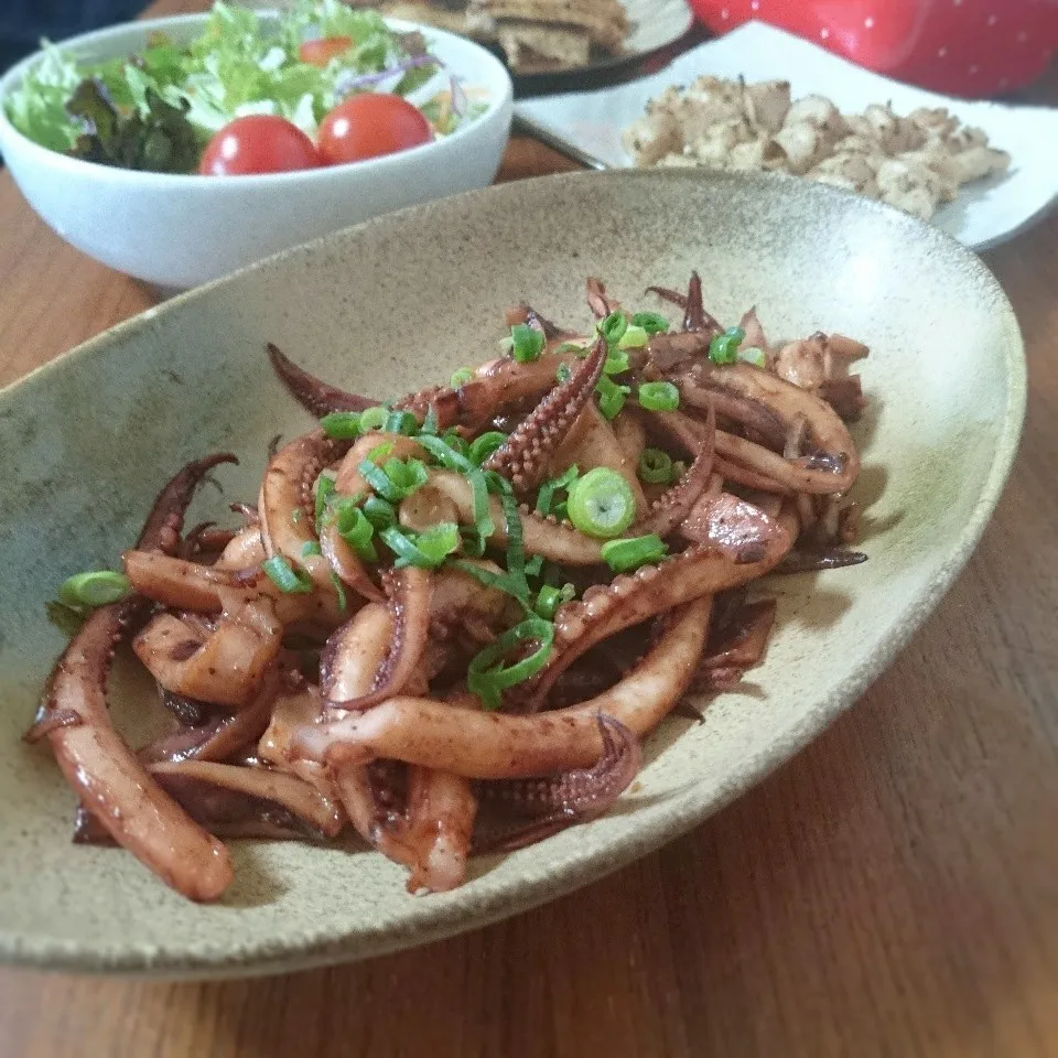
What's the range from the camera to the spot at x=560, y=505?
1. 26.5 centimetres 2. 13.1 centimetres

1

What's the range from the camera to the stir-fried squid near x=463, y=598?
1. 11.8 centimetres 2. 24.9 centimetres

2

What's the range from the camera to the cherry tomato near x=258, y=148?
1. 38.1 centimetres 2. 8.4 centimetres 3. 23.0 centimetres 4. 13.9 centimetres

1

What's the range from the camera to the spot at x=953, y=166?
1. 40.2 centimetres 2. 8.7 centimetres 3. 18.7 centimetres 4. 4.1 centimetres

1

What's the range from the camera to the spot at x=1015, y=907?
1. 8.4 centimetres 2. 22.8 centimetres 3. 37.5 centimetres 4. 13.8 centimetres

2

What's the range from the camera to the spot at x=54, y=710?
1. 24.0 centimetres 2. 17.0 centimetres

1

